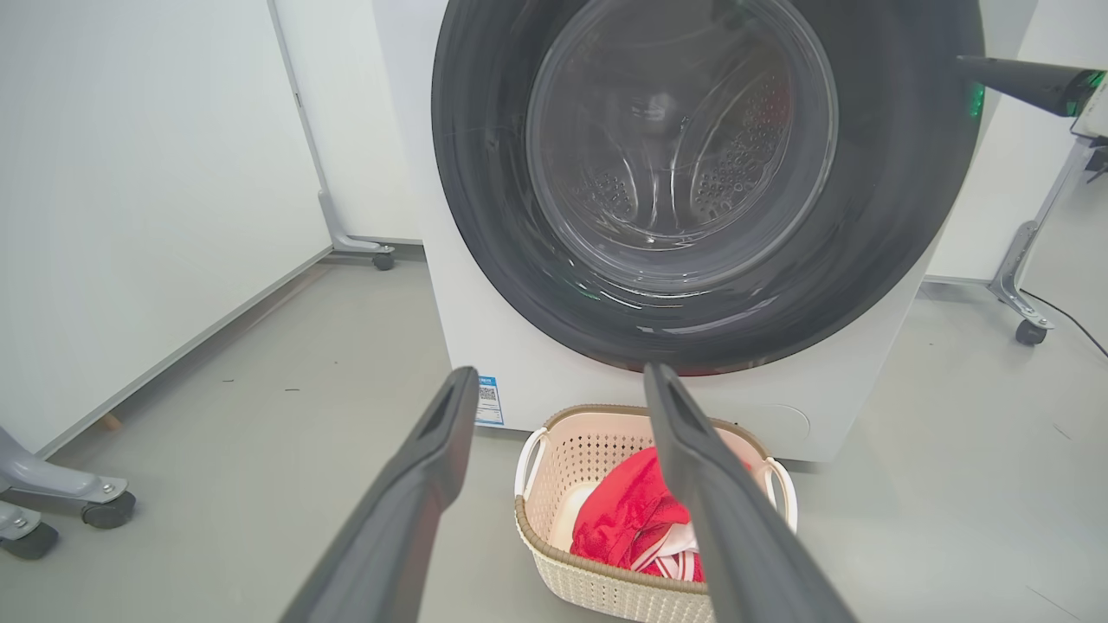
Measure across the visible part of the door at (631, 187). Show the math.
True size ≈ 45.8 cm
Edges: (443, 187), (959, 187)
Size in pixels = 959 − 443 = 516 px
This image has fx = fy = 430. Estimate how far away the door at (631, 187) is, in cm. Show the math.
Distance from the camera = focal length × true size / size in pixels = 430 × 45.8 / 516 = 38.2 cm
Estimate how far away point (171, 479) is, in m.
0.643
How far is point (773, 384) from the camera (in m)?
0.543
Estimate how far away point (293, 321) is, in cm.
101.4
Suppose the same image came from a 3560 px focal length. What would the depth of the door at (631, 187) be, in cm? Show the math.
Distance from the camera = focal length × true size / size in pixels = 3560 × 45.8 / 516 = 316.0 cm
